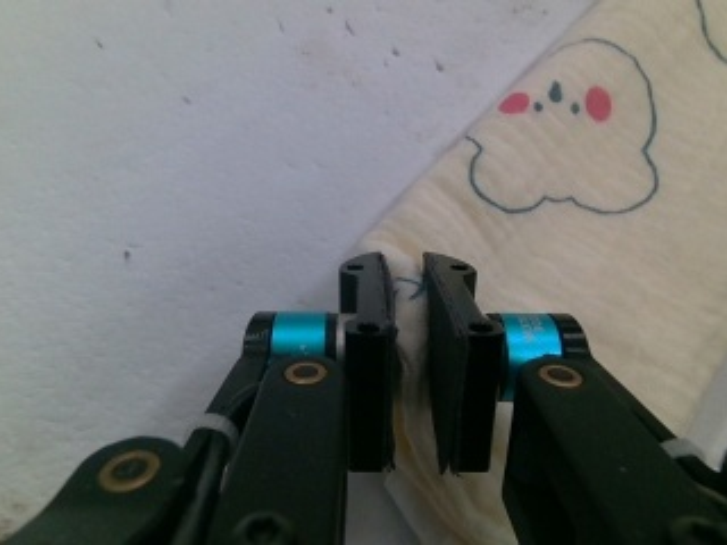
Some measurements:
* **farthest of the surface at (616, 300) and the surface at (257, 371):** surface at (616, 300)
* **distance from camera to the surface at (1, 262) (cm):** 11
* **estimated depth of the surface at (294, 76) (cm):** 14
